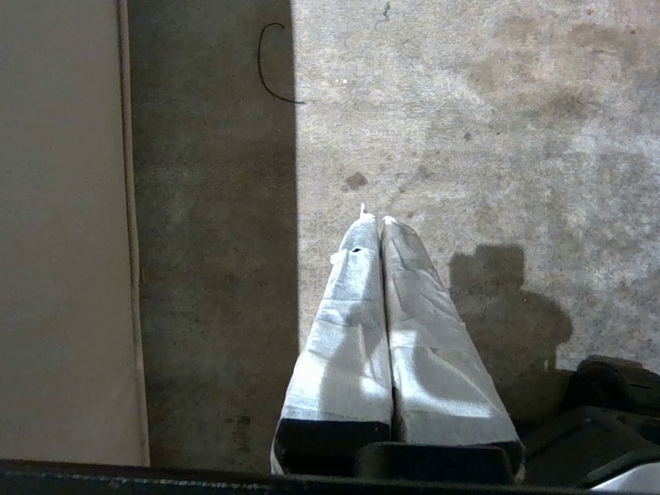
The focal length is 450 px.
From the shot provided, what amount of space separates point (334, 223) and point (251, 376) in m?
0.217

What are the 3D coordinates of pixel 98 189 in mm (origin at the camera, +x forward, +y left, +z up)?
(316, 164, 41)

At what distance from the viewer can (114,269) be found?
0.340 metres

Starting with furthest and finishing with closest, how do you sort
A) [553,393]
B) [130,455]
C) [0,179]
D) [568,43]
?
1. [553,393]
2. [568,43]
3. [130,455]
4. [0,179]

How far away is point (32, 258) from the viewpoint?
24.0 centimetres

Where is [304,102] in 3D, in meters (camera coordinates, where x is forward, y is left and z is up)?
(0.516, 0.030, 0.167)

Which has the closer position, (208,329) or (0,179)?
(0,179)

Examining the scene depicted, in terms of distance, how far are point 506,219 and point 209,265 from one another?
0.360 metres

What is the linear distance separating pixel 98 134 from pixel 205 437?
0.406 metres

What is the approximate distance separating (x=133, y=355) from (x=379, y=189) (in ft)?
1.028

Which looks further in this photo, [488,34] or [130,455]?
[488,34]

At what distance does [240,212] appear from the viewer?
530 mm

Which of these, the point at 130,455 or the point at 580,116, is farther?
the point at 580,116

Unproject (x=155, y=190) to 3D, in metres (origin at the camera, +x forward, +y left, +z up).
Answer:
(0.528, 0.206, 0.066)

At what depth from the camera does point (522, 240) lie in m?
0.530

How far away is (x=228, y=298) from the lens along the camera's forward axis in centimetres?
54.2

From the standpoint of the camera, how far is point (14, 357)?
22.5 cm

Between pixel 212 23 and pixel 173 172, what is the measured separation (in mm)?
175

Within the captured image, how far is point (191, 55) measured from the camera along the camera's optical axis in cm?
51.0

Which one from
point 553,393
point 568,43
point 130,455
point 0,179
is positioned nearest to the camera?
point 0,179

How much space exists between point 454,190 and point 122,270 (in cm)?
36.6

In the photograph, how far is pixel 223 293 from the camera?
0.542 metres

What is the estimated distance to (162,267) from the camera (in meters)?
0.538
